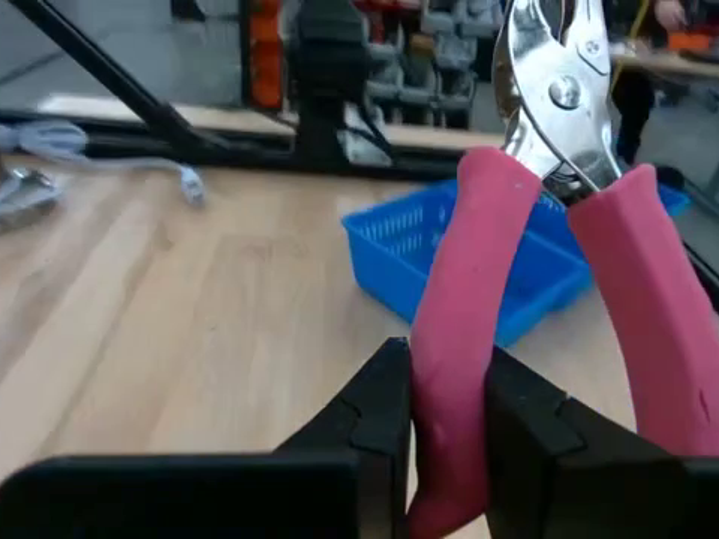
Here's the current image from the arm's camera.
In this image, which is closer: the spot at pixel (593, 189) or the spot at pixel (39, 280)? Return JSON.

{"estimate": "spot at pixel (593, 189)"}

Can you tell how far the spot at pixel (78, 256) is from the camera? Report lengths in inches. No need to be exact. Return JSON.

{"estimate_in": 16}

I'm trying to figure out how much farther back the spot at pixel (385, 178) is than the metal-jawed pliers seen at (550, 225). Any idea? Report lengths in inches. No need to be exact. Return JSON.

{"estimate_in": 4}

